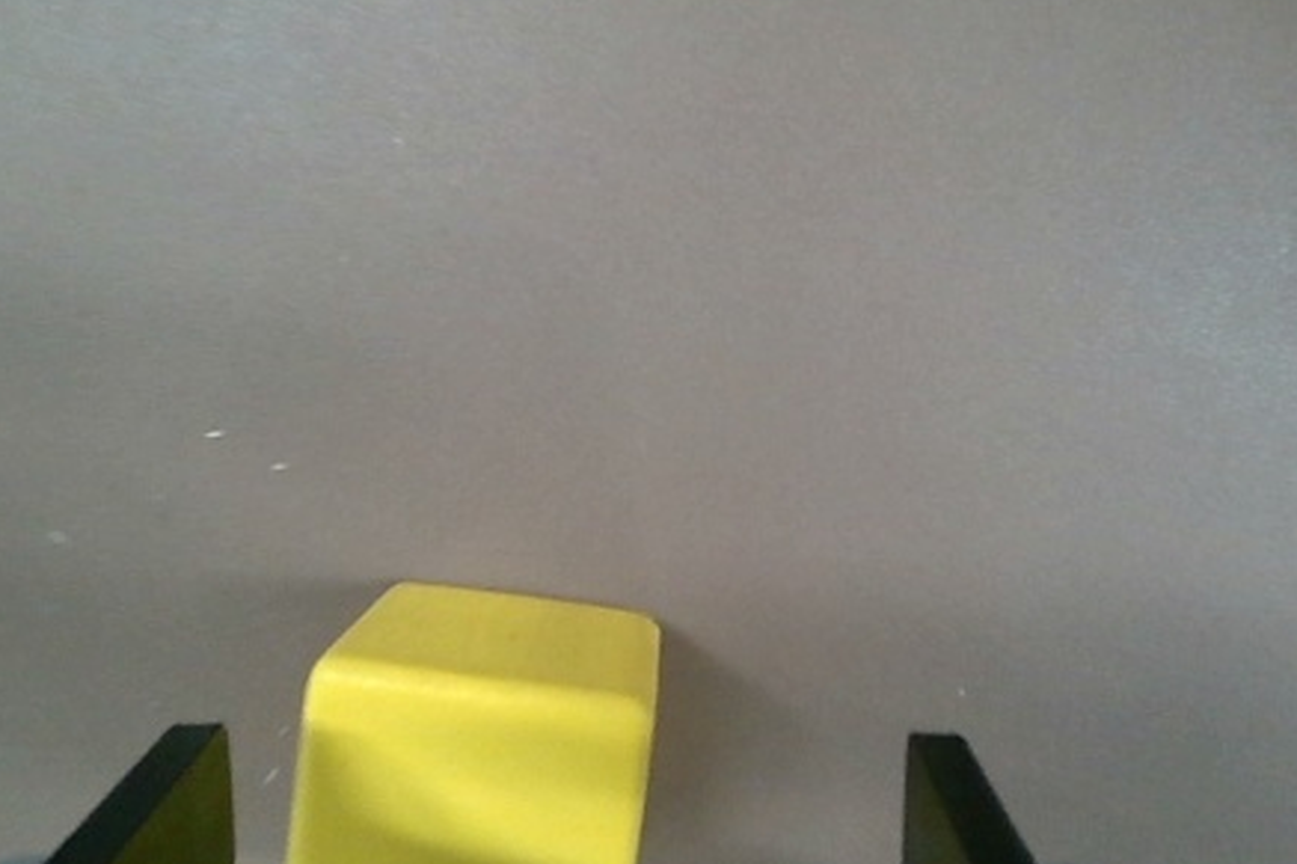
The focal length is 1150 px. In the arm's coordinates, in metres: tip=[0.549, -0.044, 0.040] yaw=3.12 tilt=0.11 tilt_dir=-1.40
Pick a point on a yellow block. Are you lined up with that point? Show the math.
Yellow block: at (479, 722)
Going straight down, the gripper lands at: (578, 761)
Gap right in the picture ≈ -0.013 m
Gap up in the picture ≈ 0.008 m
Picture right, in the arm's axes = (cos(yaw), sin(yaw)) = (cos(3.12), sin(3.12)) = (-1.000, 0.022)
Picture up, in the arm's axes = (-sin(yaw), cos(yaw)) = (-0.022, -1.000)
Move = gap right × picture right + gap up × picture up = -0.013 × (-1.000, 0.022) + 0.008 × (-0.022, -1.000) = (0.013, -0.008) m
Goal = tip + move = (0.549, -0.044) + (0.013, -0.008) = (0.562, -0.052) m
Distance to move = √(0.013² + (-0.008)²) = 0.015 m
Lined up (within 0.02 m)? 0.015 < 0.02, so yes
